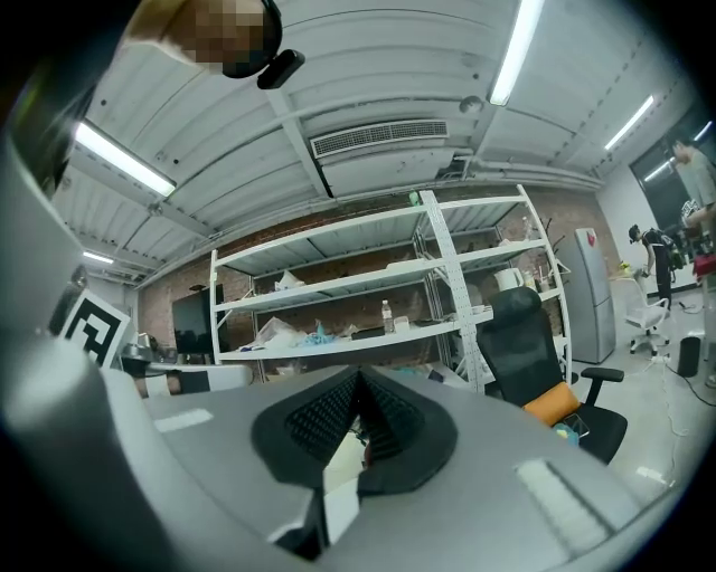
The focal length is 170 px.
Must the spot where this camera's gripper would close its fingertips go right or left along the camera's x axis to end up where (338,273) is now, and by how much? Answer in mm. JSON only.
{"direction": "left", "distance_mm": 220}

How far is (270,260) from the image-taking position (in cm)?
153.2

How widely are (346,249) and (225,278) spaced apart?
1791 mm

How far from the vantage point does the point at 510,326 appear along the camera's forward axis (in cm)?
66.3

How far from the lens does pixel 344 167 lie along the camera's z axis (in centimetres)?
139.0

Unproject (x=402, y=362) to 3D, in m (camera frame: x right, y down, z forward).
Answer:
(0.409, 0.774, 1.520)

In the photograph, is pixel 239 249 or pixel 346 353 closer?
pixel 346 353

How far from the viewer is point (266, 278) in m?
1.833

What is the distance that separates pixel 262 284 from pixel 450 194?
2.497 m

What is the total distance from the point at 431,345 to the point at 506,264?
3.994ft

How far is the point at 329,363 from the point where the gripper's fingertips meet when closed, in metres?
1.710

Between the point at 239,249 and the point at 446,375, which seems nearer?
the point at 446,375

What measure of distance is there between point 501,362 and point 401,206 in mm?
1744

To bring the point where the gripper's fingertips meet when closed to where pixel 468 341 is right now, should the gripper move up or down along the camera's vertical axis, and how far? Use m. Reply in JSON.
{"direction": "down", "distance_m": 0.309}

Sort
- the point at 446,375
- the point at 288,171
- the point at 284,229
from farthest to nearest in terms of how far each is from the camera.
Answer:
the point at 284,229 > the point at 288,171 > the point at 446,375

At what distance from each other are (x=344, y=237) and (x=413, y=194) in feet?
2.137

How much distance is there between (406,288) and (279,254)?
126.0cm

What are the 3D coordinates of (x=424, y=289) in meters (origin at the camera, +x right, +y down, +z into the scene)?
(0.640, 0.069, 1.609)

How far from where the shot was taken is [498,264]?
149.7cm

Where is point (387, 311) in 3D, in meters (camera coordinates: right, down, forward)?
(0.184, 0.188, 1.100)

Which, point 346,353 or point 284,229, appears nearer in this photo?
point 346,353

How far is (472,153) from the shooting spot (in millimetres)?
1363

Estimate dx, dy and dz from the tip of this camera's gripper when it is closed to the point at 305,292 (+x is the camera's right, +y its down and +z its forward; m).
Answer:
(-0.356, 0.009, 0.995)

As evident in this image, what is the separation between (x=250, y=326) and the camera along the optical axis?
5.882 feet

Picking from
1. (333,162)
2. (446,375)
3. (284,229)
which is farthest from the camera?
(284,229)

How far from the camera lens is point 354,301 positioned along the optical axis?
169.3 centimetres

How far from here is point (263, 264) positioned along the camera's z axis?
5.154 ft
